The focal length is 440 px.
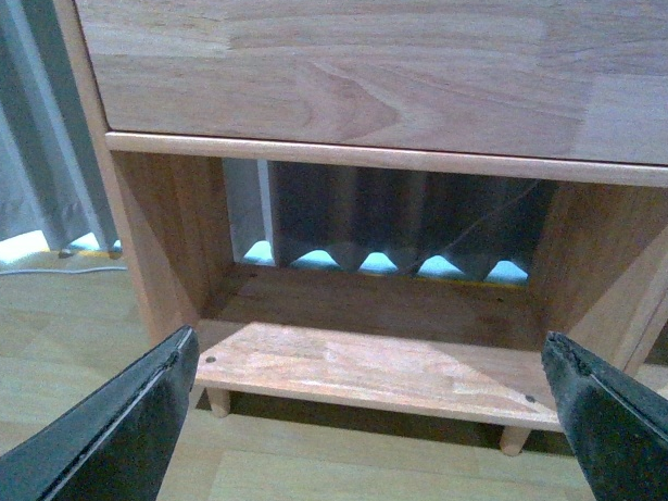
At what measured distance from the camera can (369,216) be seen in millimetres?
830

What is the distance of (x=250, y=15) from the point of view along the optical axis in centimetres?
32.2

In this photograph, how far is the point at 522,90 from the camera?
324 millimetres

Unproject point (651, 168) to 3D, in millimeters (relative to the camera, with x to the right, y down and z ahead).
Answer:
(254, -65, 346)

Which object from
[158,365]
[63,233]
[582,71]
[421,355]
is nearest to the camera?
[158,365]

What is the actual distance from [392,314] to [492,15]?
50.9 centimetres

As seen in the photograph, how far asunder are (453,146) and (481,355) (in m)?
0.400

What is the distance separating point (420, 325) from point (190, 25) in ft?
1.777

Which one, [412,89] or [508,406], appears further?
[508,406]

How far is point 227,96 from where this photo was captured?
0.356 meters

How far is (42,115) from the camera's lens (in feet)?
2.876

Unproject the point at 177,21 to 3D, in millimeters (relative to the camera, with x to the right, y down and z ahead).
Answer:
(-120, -176, 331)

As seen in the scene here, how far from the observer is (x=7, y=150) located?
90.3cm

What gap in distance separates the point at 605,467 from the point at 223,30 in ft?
1.155

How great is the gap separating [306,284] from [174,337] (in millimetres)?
721

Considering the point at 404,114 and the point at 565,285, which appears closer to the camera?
the point at 404,114

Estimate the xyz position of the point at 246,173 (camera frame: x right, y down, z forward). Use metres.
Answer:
(-0.165, -0.144, 0.812)

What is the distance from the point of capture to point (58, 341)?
85.9 centimetres

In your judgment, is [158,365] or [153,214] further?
[153,214]

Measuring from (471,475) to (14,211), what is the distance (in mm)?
1100

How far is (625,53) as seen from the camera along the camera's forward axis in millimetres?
303

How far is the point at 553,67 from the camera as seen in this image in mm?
313

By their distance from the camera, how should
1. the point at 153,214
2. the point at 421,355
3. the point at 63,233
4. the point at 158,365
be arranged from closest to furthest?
1. the point at 158,365
2. the point at 153,214
3. the point at 421,355
4. the point at 63,233
